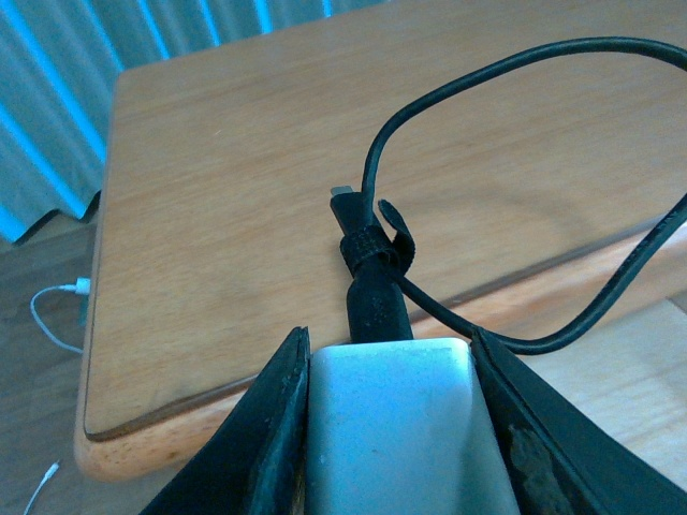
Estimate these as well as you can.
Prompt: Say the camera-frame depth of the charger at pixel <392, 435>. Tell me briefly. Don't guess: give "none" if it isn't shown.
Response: About 77 millimetres.

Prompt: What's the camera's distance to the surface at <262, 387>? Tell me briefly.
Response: It's about 80 millimetres away.

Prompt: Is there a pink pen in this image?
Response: Nope

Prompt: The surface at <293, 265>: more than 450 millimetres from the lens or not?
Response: Nope

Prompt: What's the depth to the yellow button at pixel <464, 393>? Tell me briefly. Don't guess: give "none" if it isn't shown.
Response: none

